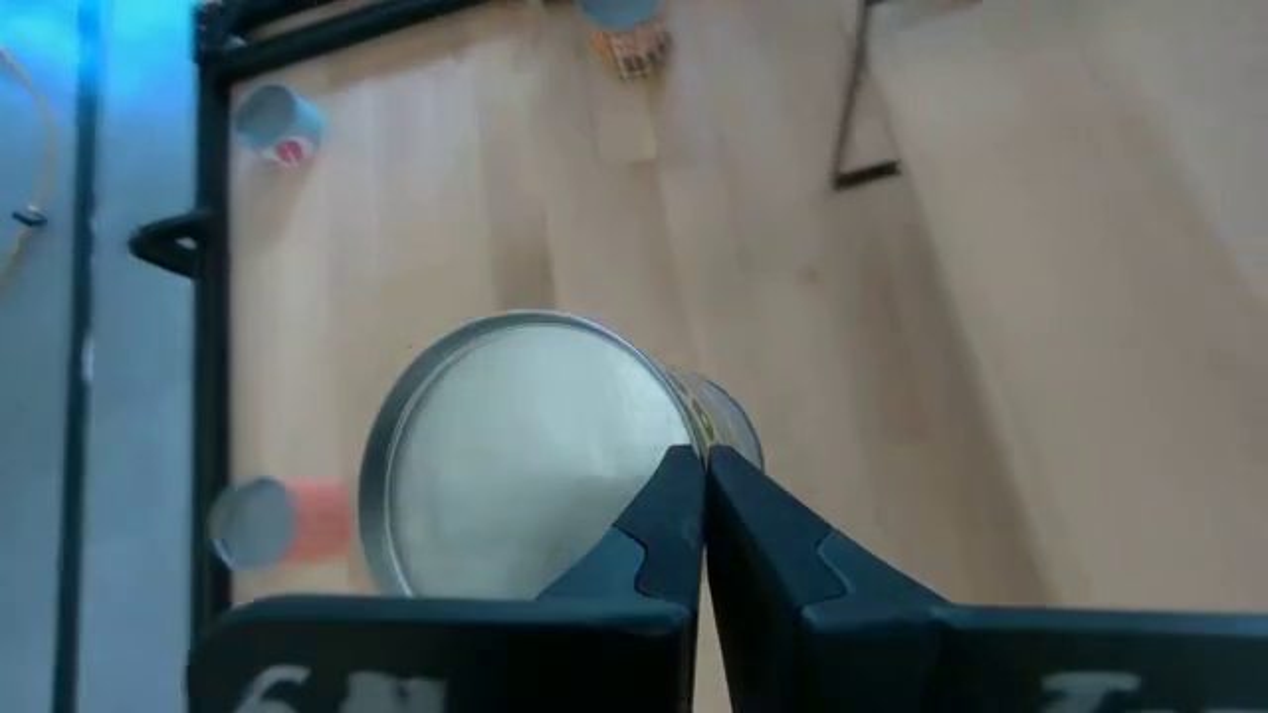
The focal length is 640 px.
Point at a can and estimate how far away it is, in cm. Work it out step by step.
Pixel: (535, 416)
Edges: (361, 541), (662, 366)
Apparent size = √((662 - 361)² + (541 - 366)²) = 348 px
Physical size ≈ 6.6 cm
Distance from the camera = focal length × physical size / apparent size = 640 × 6.6 / 348 = 12.1 cm
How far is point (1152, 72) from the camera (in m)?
0.278
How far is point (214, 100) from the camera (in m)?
0.585
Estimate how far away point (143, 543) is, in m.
1.566
